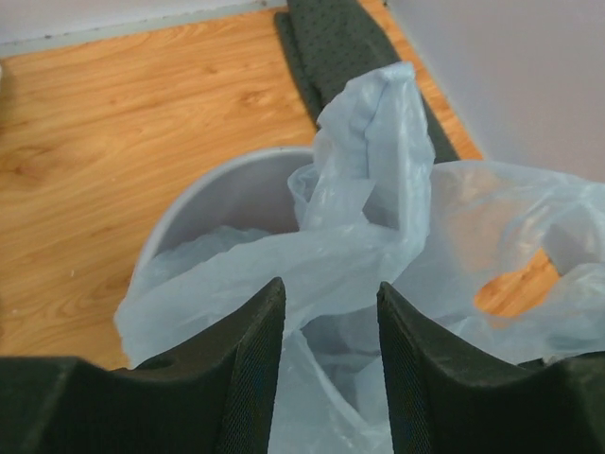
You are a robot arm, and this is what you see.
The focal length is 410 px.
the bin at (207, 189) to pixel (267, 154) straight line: 5 cm.
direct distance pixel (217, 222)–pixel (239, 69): 41 cm.
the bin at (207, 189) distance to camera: 28 cm.
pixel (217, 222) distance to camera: 31 cm.
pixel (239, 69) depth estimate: 64 cm.
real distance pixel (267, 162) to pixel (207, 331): 22 cm.
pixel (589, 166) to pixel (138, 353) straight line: 72 cm.
